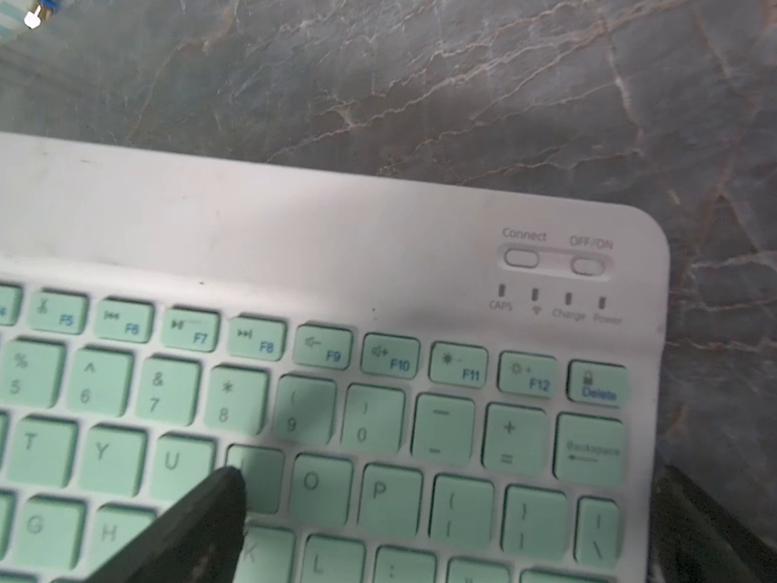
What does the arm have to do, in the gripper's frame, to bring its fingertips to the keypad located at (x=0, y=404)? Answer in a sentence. Move the gripper 0.12 metres to the left, 0.01 metres up and 0.02 metres forward.
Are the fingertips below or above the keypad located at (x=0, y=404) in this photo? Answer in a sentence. In the photo, the fingertips are below the keypad located at (x=0, y=404).
